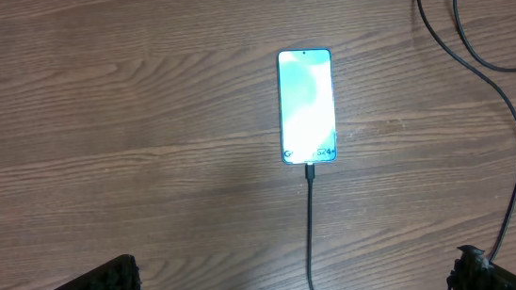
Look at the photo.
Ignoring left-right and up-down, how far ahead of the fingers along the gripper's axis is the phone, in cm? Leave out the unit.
34.7
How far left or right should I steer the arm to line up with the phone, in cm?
right: 2.7
